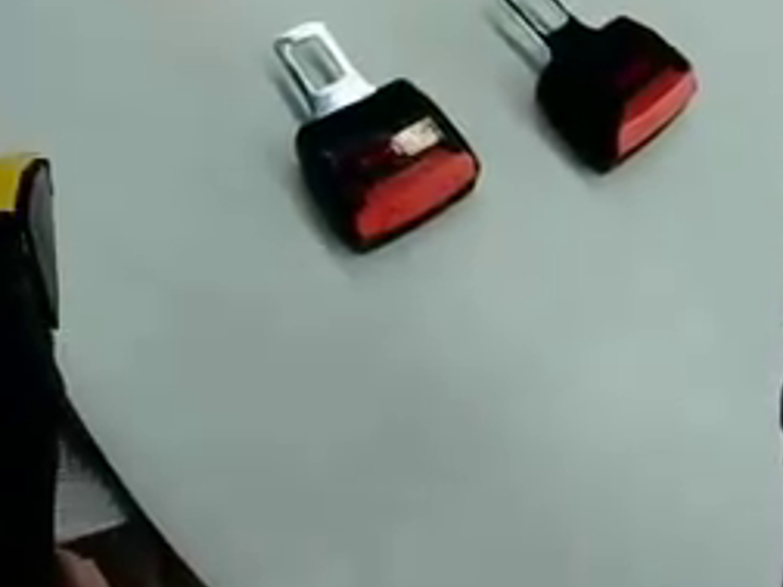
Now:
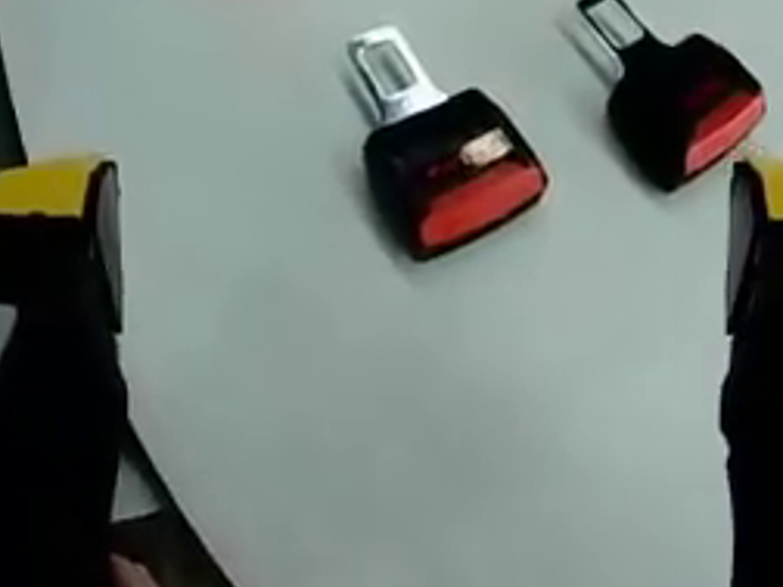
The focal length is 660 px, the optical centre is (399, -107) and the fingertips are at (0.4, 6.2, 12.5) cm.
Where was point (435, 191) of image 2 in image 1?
[369, 182]
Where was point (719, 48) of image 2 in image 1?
[645, 29]
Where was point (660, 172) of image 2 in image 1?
[593, 154]
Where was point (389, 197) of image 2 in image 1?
[324, 190]
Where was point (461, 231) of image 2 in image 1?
[397, 221]
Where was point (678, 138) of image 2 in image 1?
[610, 120]
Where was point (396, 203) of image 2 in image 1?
[331, 196]
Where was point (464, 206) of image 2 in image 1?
[398, 196]
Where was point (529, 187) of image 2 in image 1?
[462, 175]
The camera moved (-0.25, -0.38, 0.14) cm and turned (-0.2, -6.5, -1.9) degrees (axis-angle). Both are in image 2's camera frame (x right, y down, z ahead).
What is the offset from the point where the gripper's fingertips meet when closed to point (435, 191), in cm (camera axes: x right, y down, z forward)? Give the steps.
Same point in image 1: (369, 182)
Lens distortion: too large to triangulate
Depth by eye ≈ 19.4 cm
Right of the camera ≈ 1.2 cm
Down from the camera ≈ 9.4 cm
From the fingertips = (right, down, depth) − fingertips = (1.2, 9.4, 19.4) − (0.4, 6.2, 12.5) = (0.8, 3.2, 6.9) cm
Is that point where the fingertips would close? no
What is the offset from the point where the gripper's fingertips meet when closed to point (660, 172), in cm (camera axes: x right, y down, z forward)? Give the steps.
Same point in image 1: (593, 154)
Lens distortion: too large to triangulate
Depth by eye ≈ 21.4 cm
Right of the camera ≈ 9.6 cm
Down from the camera ≈ 10.3 cm
From the fingertips = (right, down, depth) − fingertips = (9.6, 10.3, 21.4) − (0.4, 6.2, 12.5) = (9.2, 4.1, 8.9) cm
Is that point where the fingertips would close? no
